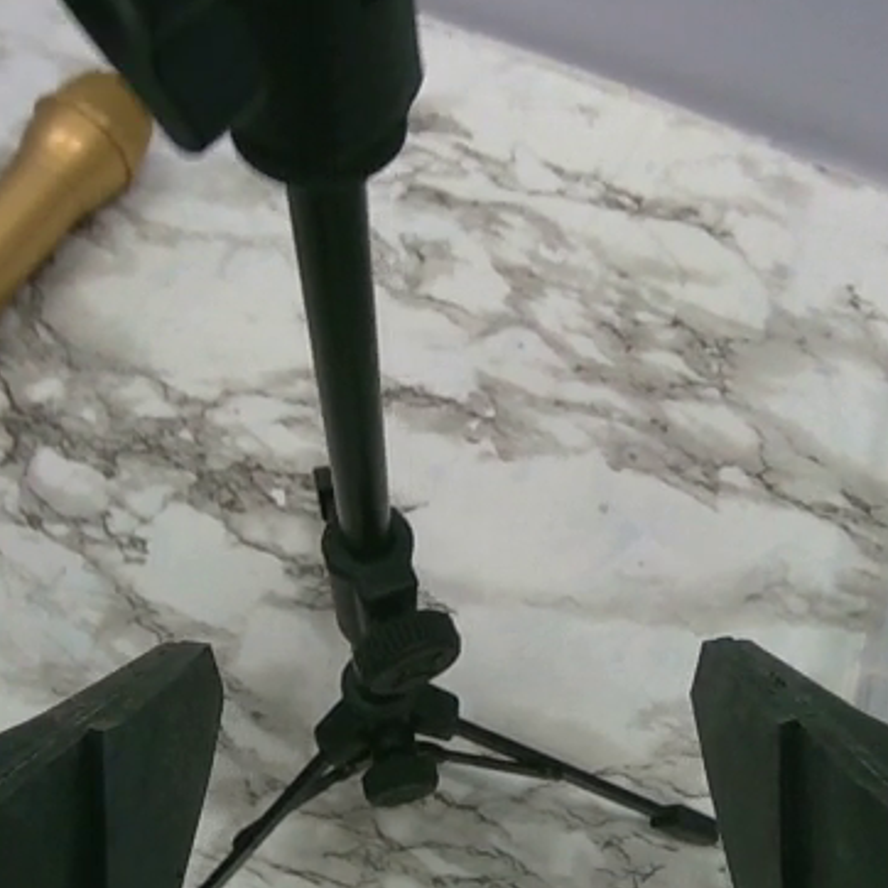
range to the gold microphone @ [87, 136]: 419 millimeters
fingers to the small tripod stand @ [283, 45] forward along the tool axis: 12 millimeters
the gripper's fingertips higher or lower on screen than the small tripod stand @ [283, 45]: lower
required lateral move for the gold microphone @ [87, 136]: left
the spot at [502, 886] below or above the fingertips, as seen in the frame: below
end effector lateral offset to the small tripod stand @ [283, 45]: 14 millimeters to the left
